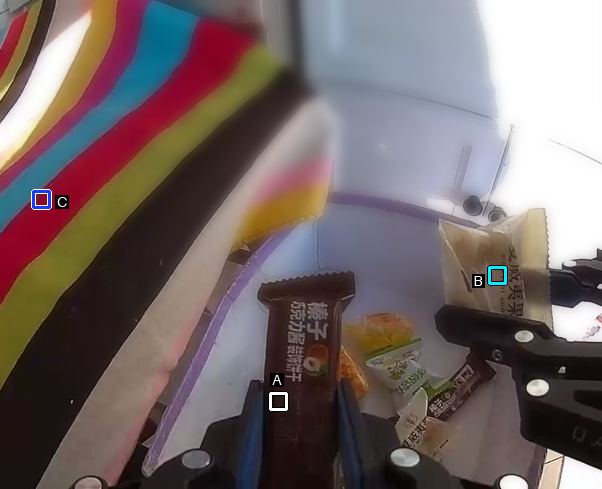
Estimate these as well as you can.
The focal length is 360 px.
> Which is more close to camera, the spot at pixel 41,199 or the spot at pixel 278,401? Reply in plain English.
Between the spot at pixel 41,199 and the spot at pixel 278,401, the one closer to the camera is the spot at pixel 278,401.
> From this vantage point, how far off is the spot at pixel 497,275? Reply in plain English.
By my estimate, the spot at pixel 497,275 is 14.0 cm from the camera.
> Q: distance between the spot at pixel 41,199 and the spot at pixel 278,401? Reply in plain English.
The actual distance between the spot at pixel 41,199 and the spot at pixel 278,401 is close to 21.3 cm.
